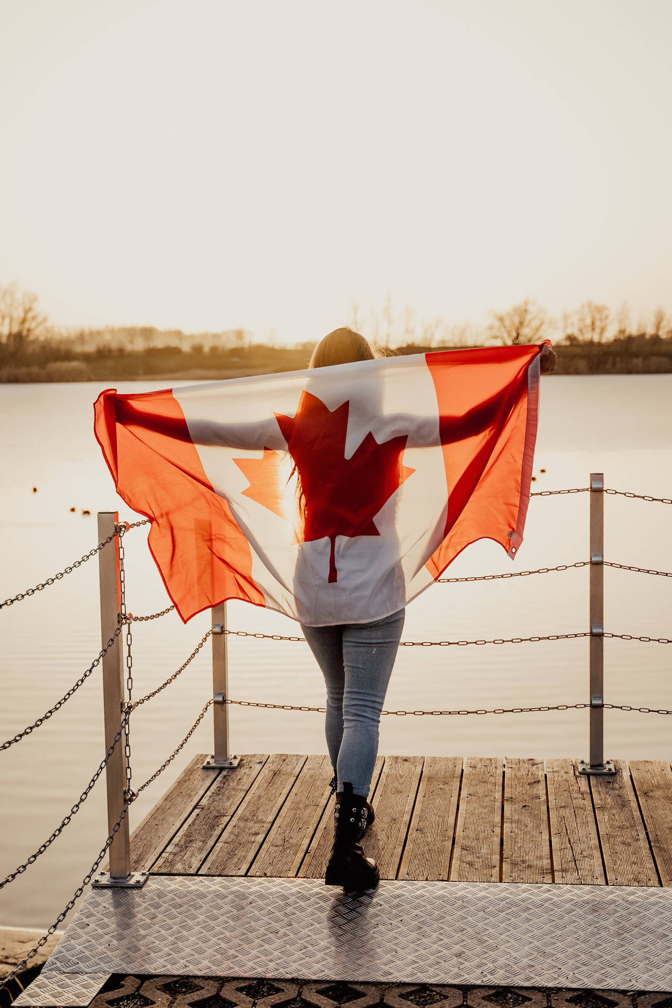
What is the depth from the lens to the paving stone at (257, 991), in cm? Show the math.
Opposite edges: (235, 990), (283, 990)
Real size across the view ≈ 13.3 cm
Size in pixels = 283 − 235 = 48 px
Focal length ≈ 1040 px
Depth = focal length × real size / size in pixels = 1040 × 13.3 / 48 = 288.2 cm
